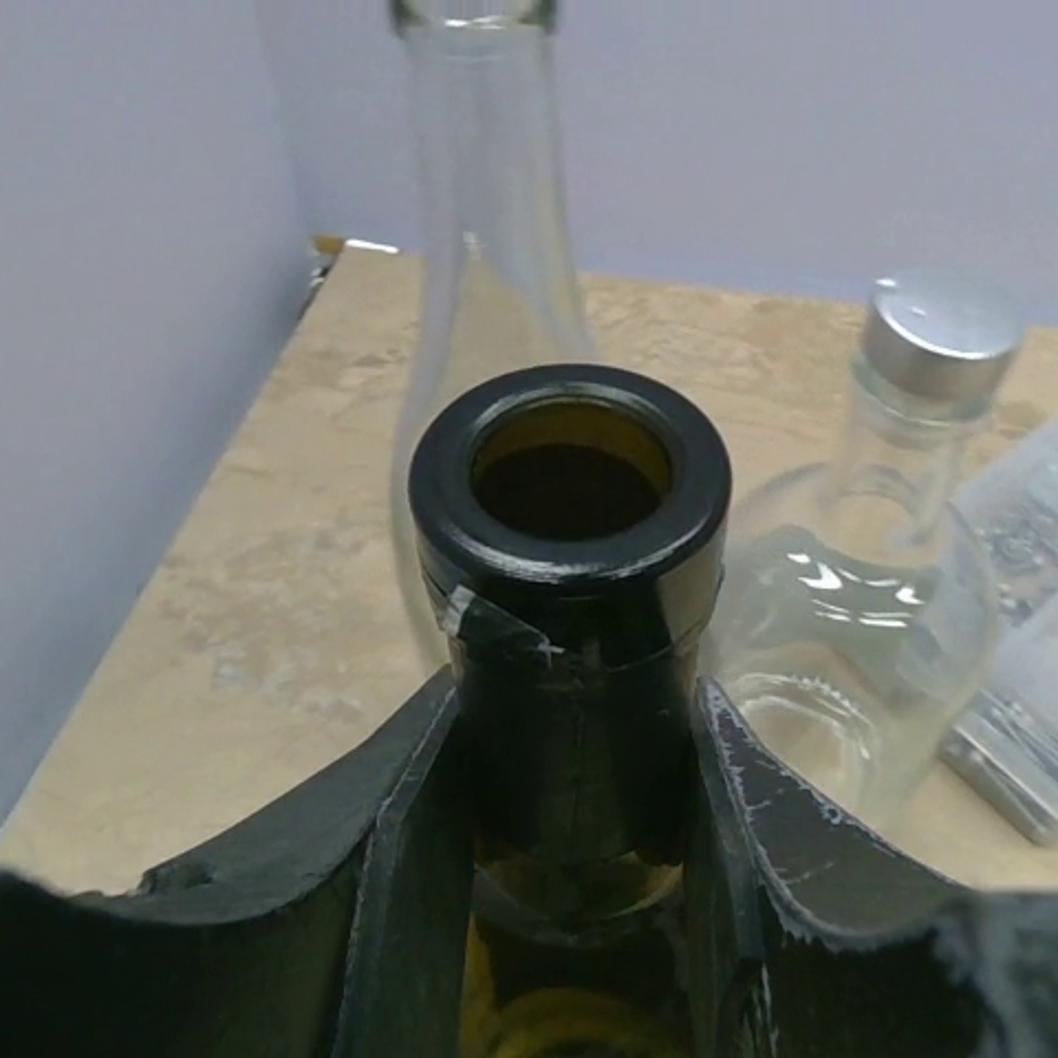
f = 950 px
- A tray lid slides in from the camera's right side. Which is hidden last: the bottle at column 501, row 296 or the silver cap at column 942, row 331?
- the bottle
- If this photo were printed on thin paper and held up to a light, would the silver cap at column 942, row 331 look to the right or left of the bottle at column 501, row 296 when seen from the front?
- right
